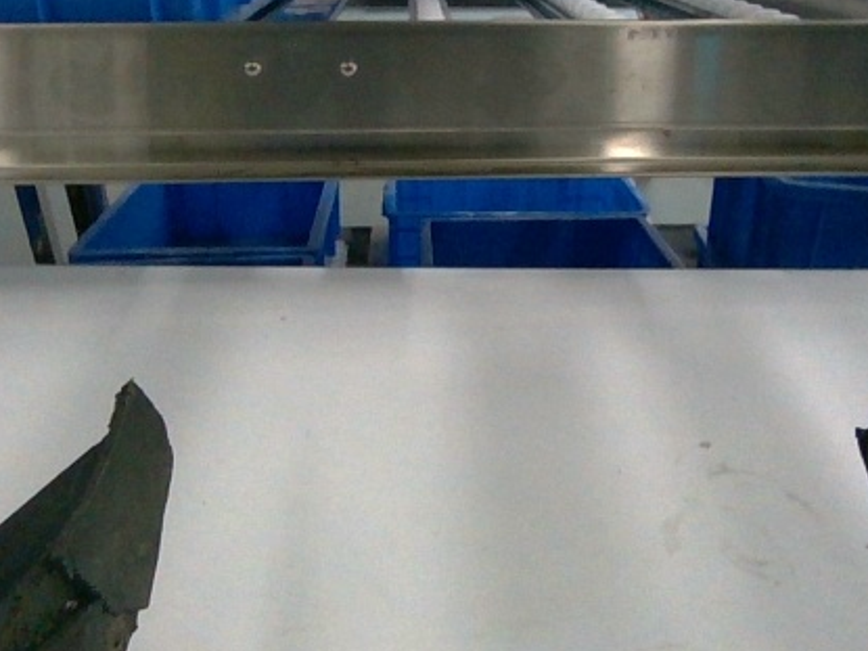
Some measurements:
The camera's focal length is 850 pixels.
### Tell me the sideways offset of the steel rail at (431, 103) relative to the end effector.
1.8 centimetres left

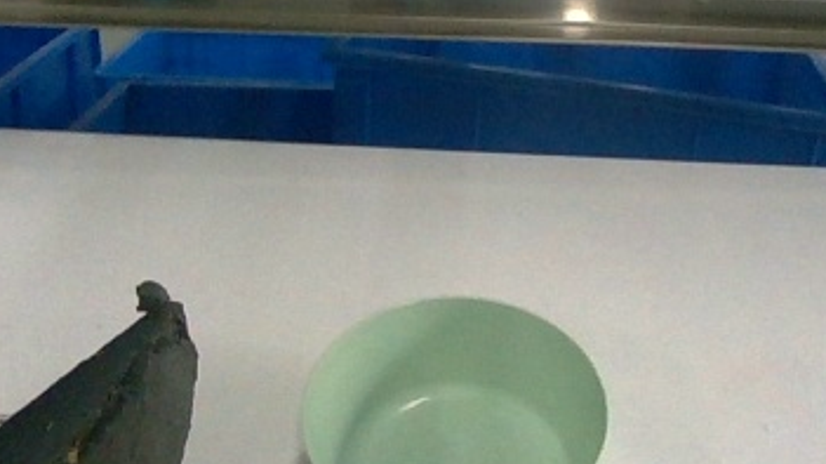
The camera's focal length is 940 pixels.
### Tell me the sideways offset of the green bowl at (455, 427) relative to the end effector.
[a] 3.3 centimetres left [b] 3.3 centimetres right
a

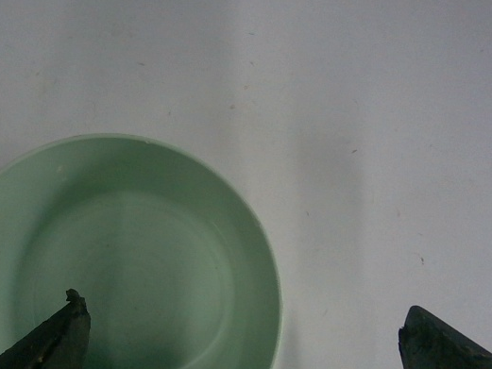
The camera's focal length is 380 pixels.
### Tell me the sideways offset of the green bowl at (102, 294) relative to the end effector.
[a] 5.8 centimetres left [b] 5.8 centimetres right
a

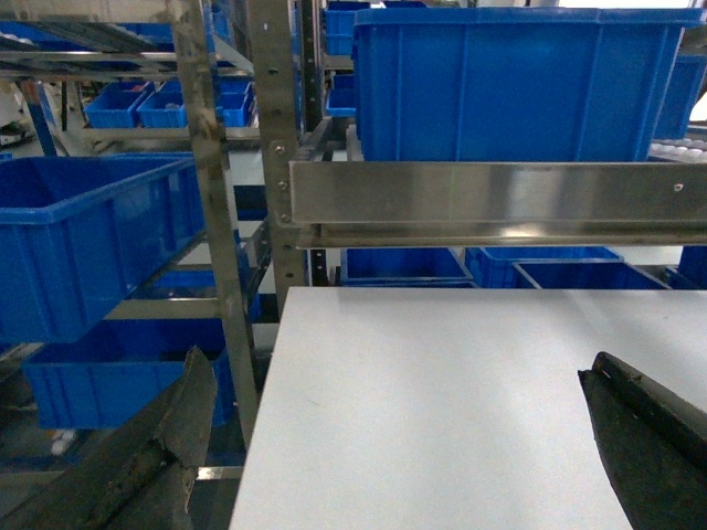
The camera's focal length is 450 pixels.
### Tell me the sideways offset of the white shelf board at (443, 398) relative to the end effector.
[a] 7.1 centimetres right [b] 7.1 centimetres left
a

